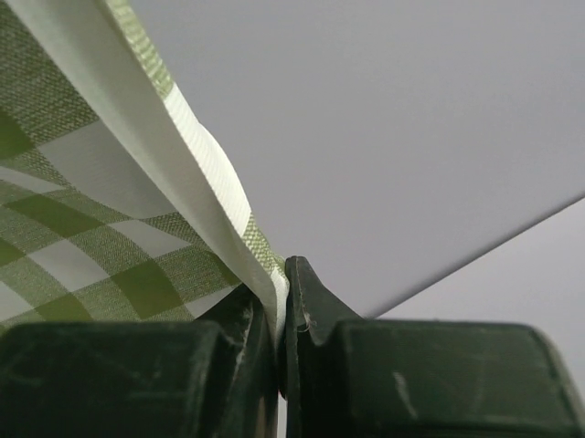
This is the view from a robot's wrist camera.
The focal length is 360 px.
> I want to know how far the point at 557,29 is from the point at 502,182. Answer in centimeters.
17.0
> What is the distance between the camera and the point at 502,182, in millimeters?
426
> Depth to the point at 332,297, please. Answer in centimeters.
9.4
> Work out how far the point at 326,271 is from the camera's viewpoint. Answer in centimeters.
49.0
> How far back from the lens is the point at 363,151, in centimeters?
37.3
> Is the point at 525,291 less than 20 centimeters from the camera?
no
